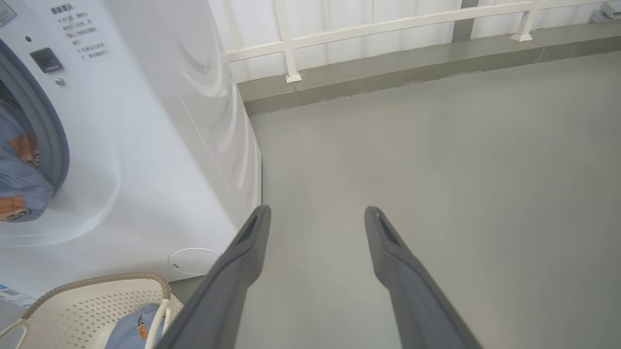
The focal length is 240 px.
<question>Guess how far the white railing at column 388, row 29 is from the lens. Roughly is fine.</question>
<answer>41 in.</answer>
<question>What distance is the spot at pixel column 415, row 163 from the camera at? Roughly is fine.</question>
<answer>28 in.</answer>
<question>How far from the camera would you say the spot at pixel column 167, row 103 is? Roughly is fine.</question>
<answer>11 in.</answer>
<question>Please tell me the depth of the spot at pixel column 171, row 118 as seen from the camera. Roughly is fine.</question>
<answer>11 in.</answer>
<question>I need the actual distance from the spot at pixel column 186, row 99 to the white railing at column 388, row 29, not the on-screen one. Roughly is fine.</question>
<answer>42 in.</answer>
